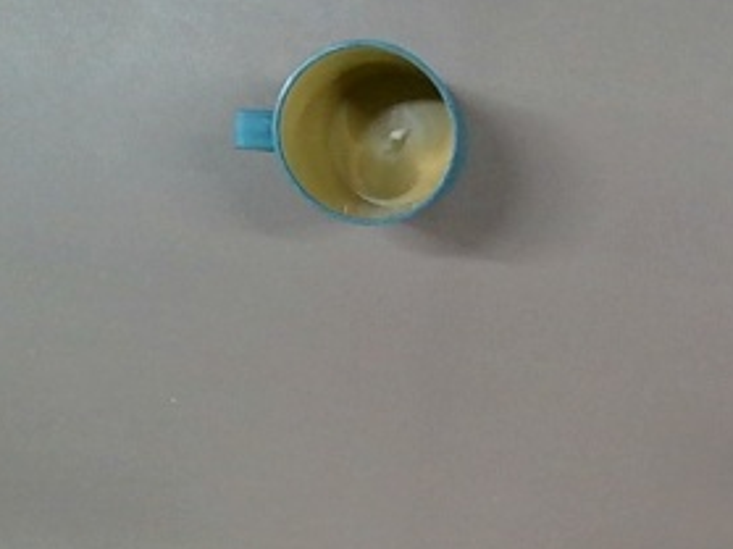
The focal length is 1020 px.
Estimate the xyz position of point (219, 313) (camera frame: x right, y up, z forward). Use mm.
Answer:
(-80, -23, 594)

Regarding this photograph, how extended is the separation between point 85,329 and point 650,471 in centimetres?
33.0

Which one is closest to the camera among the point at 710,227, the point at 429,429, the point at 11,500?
the point at 710,227

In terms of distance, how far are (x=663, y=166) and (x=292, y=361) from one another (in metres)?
0.23

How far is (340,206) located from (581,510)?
0.728 feet

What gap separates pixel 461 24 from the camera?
1.813ft

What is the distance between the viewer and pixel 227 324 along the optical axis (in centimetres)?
59.4

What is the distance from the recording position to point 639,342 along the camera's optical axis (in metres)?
0.55

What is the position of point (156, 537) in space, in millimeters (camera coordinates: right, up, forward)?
(-122, -156, 615)

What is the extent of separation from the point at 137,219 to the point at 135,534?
184mm

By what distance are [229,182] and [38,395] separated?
0.553 ft

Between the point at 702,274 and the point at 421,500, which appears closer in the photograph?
the point at 702,274

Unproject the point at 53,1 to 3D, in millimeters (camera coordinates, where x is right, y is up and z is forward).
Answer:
(-162, 143, 592)

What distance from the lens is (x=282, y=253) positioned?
0.58 metres

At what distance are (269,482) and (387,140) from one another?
20.7 cm

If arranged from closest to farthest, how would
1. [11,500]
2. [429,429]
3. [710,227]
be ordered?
1. [710,227]
2. [429,429]
3. [11,500]

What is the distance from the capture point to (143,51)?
586 millimetres

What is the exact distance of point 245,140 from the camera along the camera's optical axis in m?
0.49

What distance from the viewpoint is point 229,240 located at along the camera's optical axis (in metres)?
0.59

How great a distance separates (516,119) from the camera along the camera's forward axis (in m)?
0.55

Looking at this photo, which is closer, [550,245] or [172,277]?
[550,245]

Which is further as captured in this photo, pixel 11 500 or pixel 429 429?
pixel 11 500

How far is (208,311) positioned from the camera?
0.59 meters
